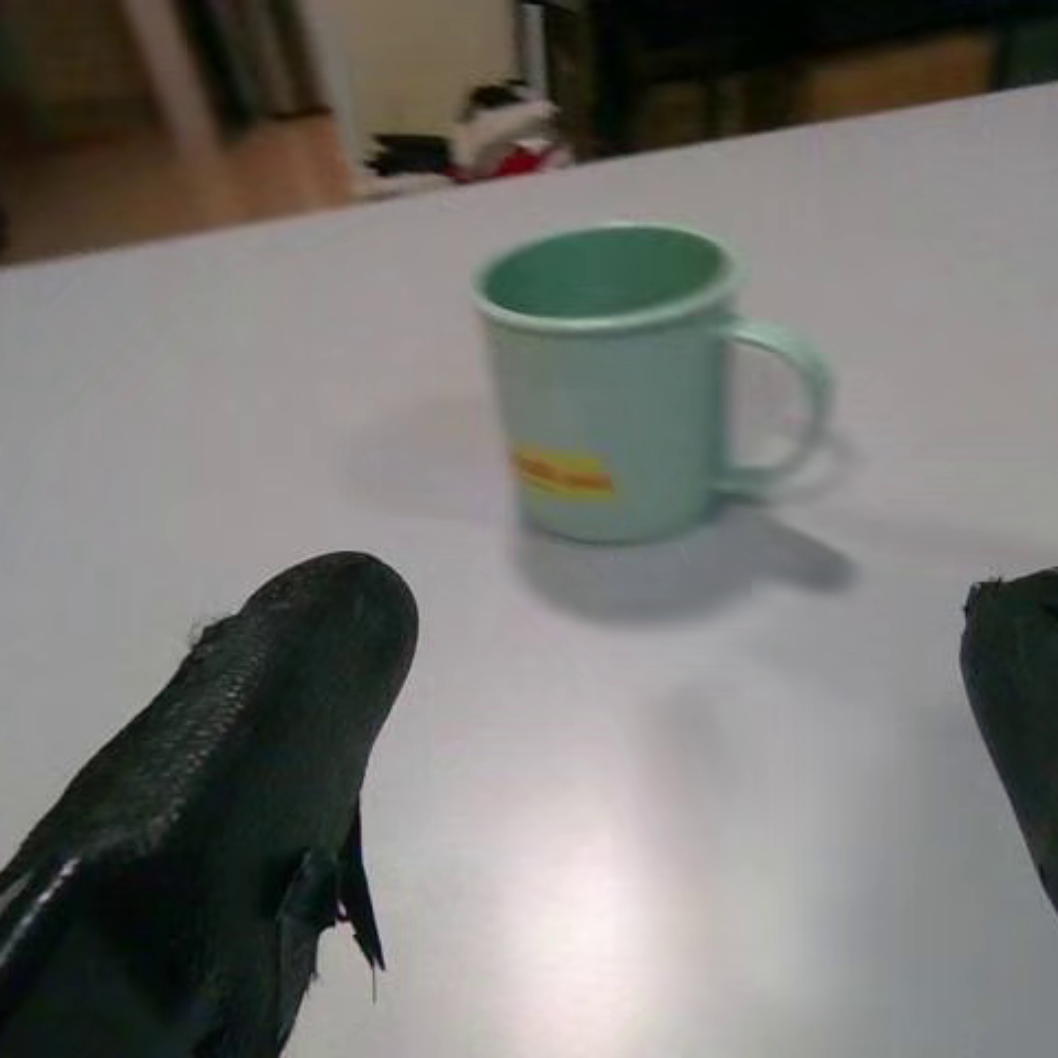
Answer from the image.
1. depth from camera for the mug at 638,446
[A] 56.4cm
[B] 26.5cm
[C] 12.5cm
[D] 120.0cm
[B] 26.5cm
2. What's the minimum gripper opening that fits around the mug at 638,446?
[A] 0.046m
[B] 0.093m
[B] 0.093m
